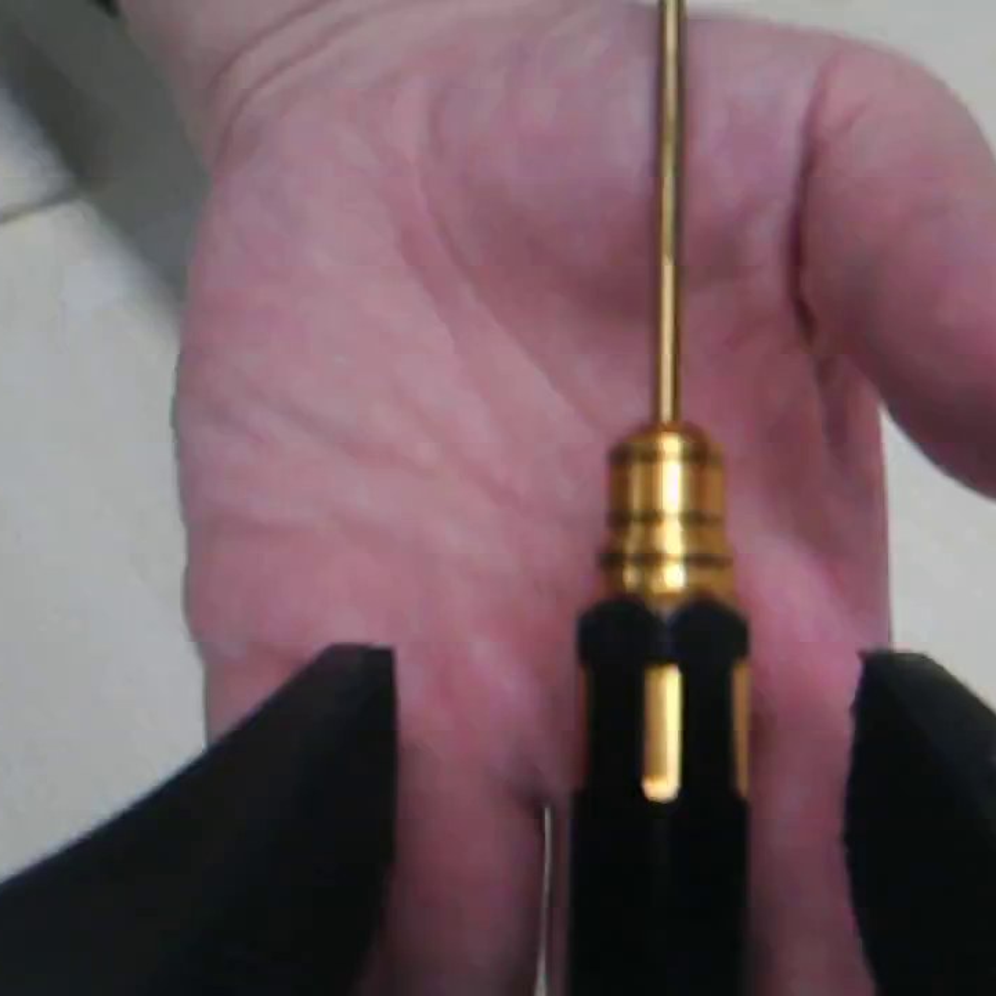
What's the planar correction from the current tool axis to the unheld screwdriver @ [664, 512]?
4 mm to the right and 21 mm up

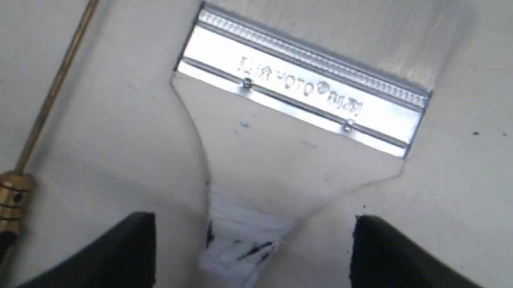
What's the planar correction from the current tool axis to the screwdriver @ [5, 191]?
90 mm to the left and 2 mm up

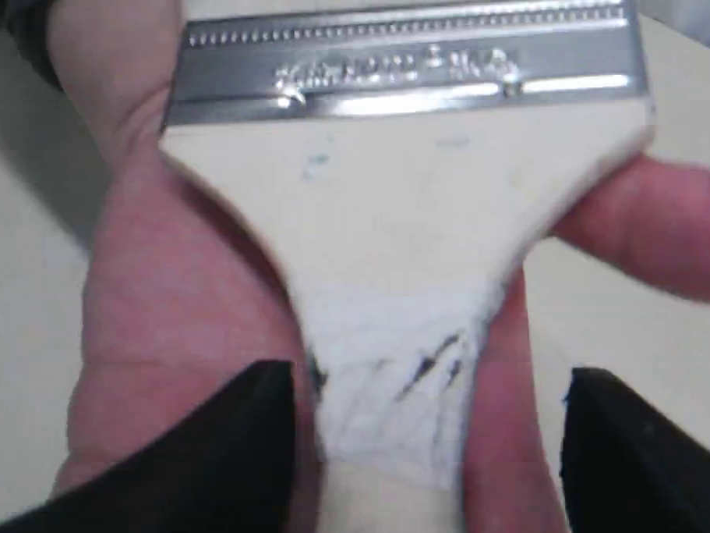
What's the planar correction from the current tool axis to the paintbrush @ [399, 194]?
5 mm to the left and 37 mm up

